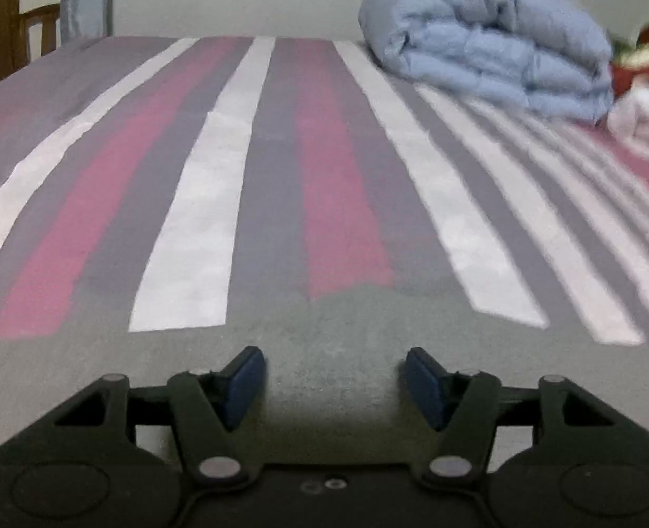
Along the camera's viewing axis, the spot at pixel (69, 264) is 21.8 cm out.
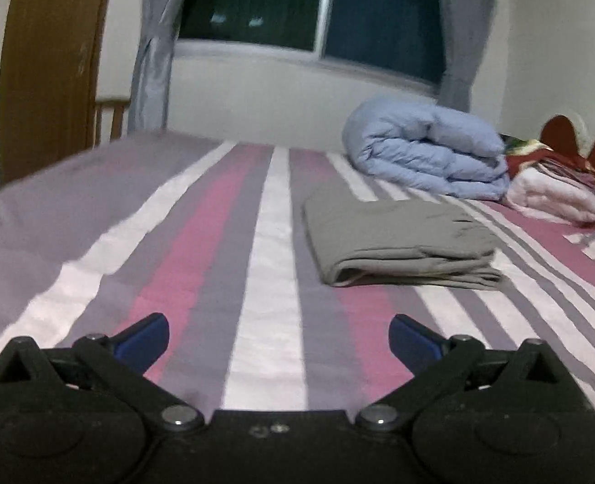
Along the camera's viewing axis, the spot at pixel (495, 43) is 164.5 cm out.
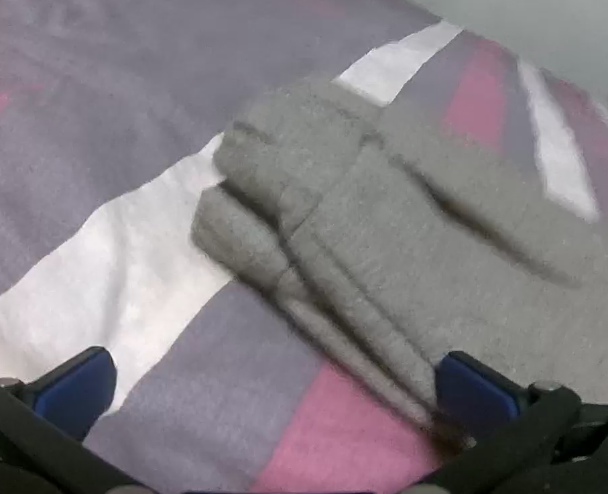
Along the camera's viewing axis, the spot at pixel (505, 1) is 145.5 cm out.
